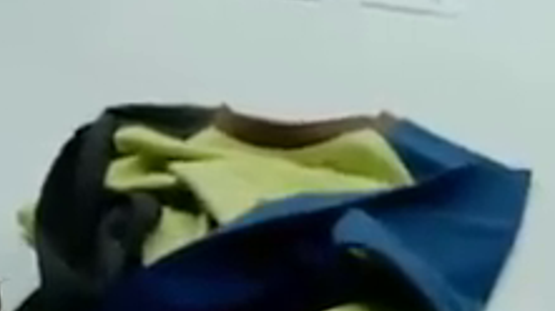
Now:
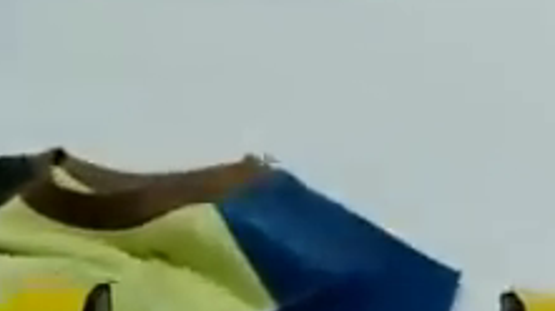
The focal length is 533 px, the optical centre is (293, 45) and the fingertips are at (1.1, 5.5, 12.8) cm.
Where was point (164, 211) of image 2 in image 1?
[336, 135]
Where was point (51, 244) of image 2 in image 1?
[250, 155]
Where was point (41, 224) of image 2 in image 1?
[232, 144]
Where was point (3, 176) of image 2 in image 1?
[187, 117]
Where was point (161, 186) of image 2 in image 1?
[327, 123]
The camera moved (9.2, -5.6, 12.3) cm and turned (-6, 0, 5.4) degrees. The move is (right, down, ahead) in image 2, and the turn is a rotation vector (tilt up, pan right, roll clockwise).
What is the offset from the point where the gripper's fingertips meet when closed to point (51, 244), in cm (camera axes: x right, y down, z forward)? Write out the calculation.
In image 1: (250, 155)
Lens distortion: too large to triangulate
Estimated depth ~ 22.0 cm
Right of the camera ~ -11.4 cm
Down from the camera ~ 9.4 cm
From the fingertips = (right, down, depth) - fingertips = (-11.4, 9.4, 22.0) - (1.1, 5.5, 12.8) = (-12.5, 3.9, 9.2) cm
Between the fingers? no
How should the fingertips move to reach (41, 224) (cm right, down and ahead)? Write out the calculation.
In image 1: (232, 144)
Lens distortion: too large to triangulate
Estimated depth ~ 23.2 cm
Right of the camera ~ -12.4 cm
Down from the camera ~ 8.8 cm
From the fingertips = (right, down, depth) - fingertips = (-12.4, 8.8, 23.2) - (1.1, 5.5, 12.8) = (-13.5, 3.3, 10.4) cm
Between the fingers? no
